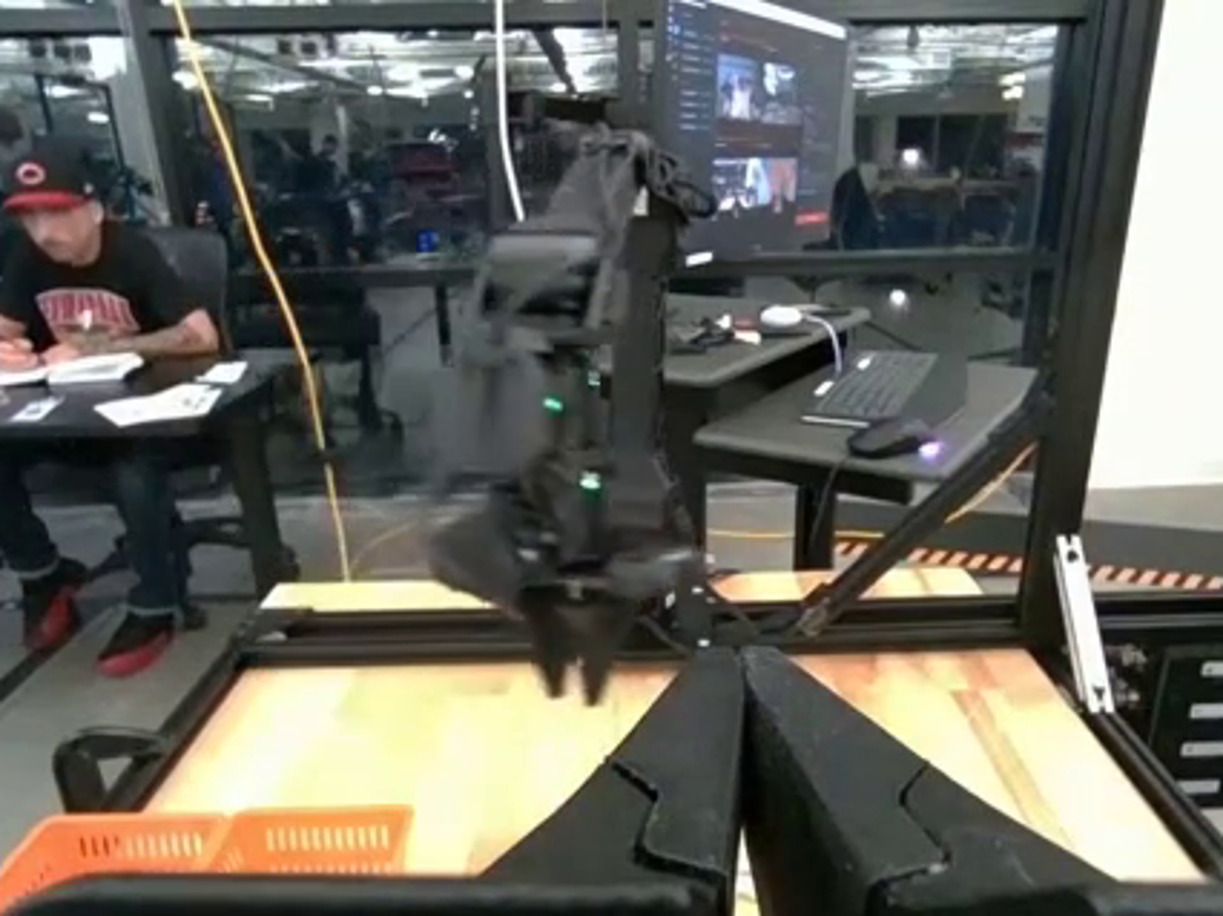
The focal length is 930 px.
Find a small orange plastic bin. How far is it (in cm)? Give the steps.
Pixel: (337, 842)
Endpoints: (219, 841), (403, 841)
Span in pixels = 403 − 219 = 184 px
Actual span ≈ 11.3 cm
Depth = focal length × actual span / span in pixels = 930 × 11.3 / 184 = 57.1 cm
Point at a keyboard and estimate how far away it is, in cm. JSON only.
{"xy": [859, 400], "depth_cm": 126.4}
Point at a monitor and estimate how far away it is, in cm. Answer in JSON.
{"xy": [750, 81], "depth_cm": 129.3}
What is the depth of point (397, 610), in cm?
92.4
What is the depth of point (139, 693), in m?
2.391
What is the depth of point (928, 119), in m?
3.328
